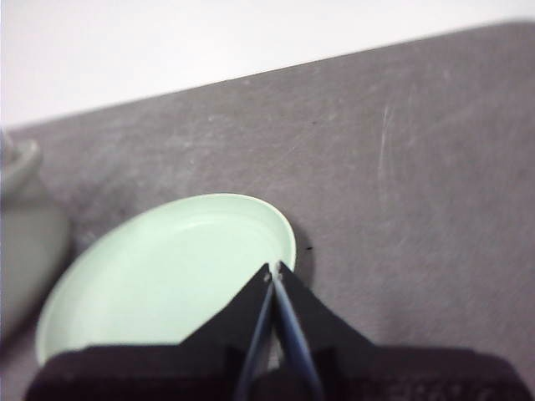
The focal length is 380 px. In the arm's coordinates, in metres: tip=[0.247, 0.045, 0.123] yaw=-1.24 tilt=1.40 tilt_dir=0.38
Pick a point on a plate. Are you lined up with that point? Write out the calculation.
Plate: pixel (167, 276)
Spot straight below the gripper: below the picture
Error right in the picture ≈ -0.119 m
Error up in the picture ≈ 0.140 m
Picture right, in the arm's axes = (cos(yaw), sin(yaw)) = (cos(-1.24), sin(-1.24)) = (0.325, -0.946)
Picture up, in the arm's axes = (-sin(yaw), cos(yaw)) = (0.946, 0.325)
Move = error right × picture right + error up × picture up = -0.119 × (0.325, -0.946) + 0.140 × (0.946, 0.325) = (0.094, 0.158) m
Target = tip + move = (0.247, 0.045) + (0.094, 0.158) = (0.341, 0.203) m
Distance to move = √(0.094² + 0.158²) = 0.184 m
Lined up (within 0.02 m)? 0.184 ≥ 0.02, so no
